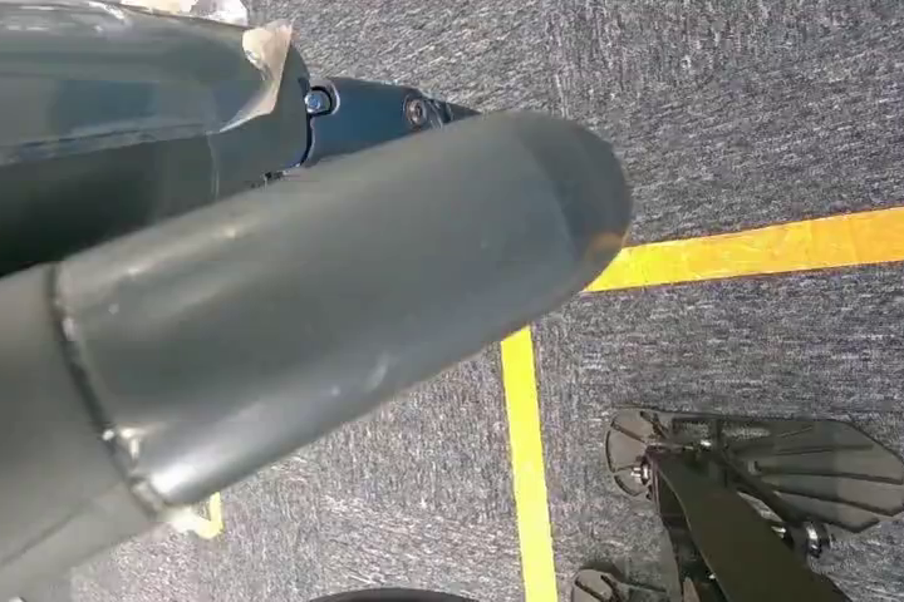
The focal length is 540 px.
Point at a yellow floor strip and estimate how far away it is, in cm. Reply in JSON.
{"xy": [873, 237], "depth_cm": 39.8}
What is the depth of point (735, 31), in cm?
44.2
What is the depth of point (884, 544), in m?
0.40
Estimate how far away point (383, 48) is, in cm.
65.6
